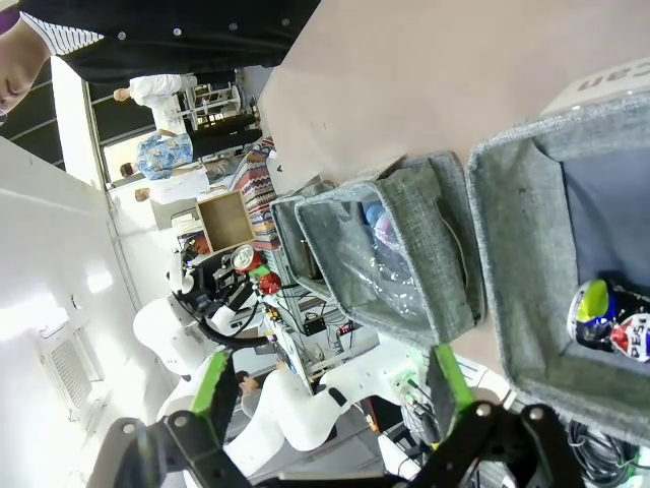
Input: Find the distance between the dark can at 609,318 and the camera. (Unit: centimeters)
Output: 21.4cm
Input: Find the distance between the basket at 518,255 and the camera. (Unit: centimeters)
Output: 29.7cm
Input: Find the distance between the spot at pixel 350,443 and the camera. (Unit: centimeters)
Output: 303.1cm
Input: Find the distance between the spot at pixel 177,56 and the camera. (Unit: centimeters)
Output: 58.8cm
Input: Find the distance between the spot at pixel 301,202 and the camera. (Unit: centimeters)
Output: 56.8cm
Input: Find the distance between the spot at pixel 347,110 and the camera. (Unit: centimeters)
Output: 57.3cm
